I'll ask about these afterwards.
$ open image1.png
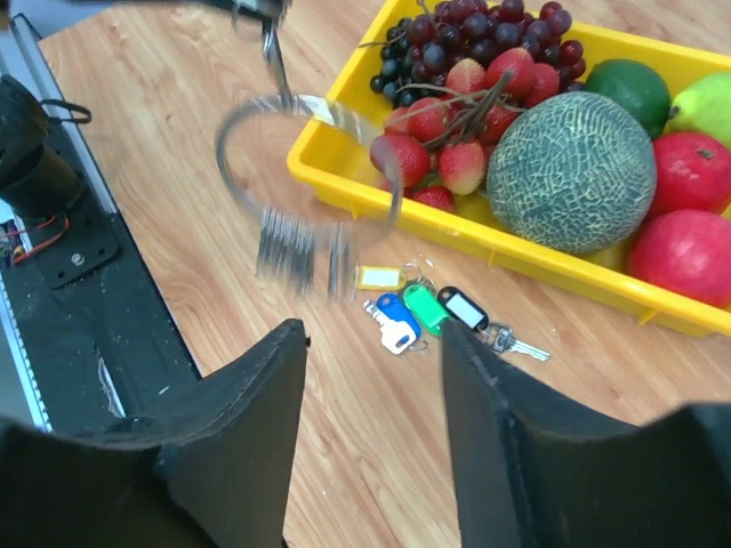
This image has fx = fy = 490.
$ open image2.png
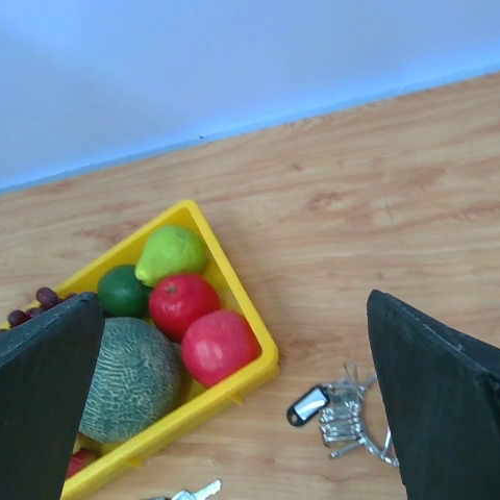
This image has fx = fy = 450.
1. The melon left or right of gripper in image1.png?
right
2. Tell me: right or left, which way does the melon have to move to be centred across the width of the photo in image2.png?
right
